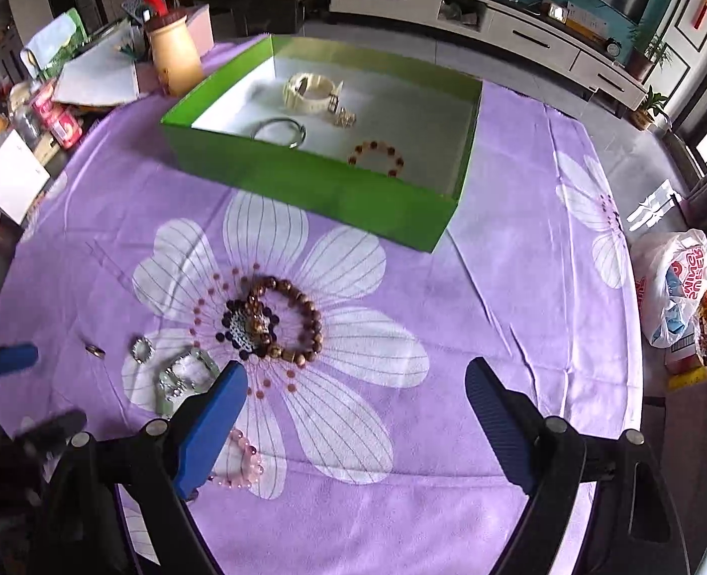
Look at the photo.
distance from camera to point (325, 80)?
Around 0.318 meters.
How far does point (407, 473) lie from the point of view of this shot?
Around 0.191 meters.
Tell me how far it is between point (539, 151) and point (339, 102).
Around 0.271 meters.
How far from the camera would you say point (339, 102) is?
Around 0.330 meters.
